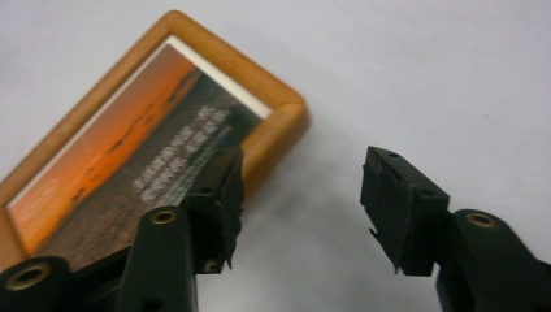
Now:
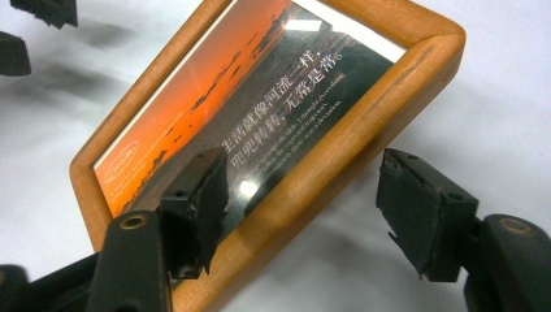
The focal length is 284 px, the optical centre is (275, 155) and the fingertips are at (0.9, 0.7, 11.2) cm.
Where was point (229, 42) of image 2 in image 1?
[143, 94]
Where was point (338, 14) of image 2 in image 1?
[227, 80]
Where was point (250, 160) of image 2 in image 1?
[157, 195]
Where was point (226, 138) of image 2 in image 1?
[139, 177]
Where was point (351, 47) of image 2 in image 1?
[236, 106]
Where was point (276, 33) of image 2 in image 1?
[181, 90]
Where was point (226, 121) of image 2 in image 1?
[139, 162]
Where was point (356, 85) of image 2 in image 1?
[238, 136]
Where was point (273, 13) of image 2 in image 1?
[179, 73]
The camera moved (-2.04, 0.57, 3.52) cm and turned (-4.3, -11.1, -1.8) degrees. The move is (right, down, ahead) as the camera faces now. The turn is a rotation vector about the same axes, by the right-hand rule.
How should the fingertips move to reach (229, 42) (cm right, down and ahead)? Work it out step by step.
In image 1: (143, 94)
Lens distortion: small
With the camera's turn undone = (143, 94) rotated by (4.3, 11.1, 1.8) degrees = (205, 73)
Parallax in y = 73 - 42 = 31 px
Pixels from centre = 73 - 155 = -82 px
Depth = (focal length × move down - pixels from centre × move ahead) / parallax = (284 × 0.57 - (-82) × 3.52) / 31 = (161.88 - (-288.64)) / 31 = 450.52 / 31 = 14.5 cm
Right of the camera = (x - centre x) × depth / focal length = (229 - 275) × 14.5 / 284 = -2.3 cm
Down from the camera = (y - centre y) × depth / focal length = (42 - 155) × 14.5 / 284 = -5.8 cm
From the fingertips = (right, down, depth) - fingertips = (-2.3, -5.8, 14.5) - (0.9, 0.7, 11.2) = (-3.2, -6.5, 3.3) cm
Would the fingertips close on that exact spot? no
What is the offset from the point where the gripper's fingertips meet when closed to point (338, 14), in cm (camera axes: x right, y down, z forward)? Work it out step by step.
In image 1: (227, 80)
Lens distortion: small
With the camera's turn undone = (227, 80) rotated by (4.3, 11.1, 1.8) degrees = (285, 57)
Parallax in x = 285 - 338 = -53 px
Pixels from centre = 285 - 275 = 10 px
Depth = (focal length × move right - pixels from centre × move ahead) / parallax = (284 × (-2.04) - 10 × 3.52) / (-53) = (-579.36 - 35.2) / (-53) = -614.56 / (-53) = 11.6 cm
Right of the camera = (x - centre x) × depth / focal length = (338 - 275) × 11.6 / 284 = 2.6 cm
Down from the camera = (y - centre y) × depth / focal length = (14 - 155) × 11.6 / 284 = -5.8 cm
From the fingertips = (right, down, depth) - fingertips = (2.6, -5.8, 11.6) - (0.9, 0.7, 11.2) = (1.7, -6.5, 0.4) cm
Would the fingertips close on that exact spot? no
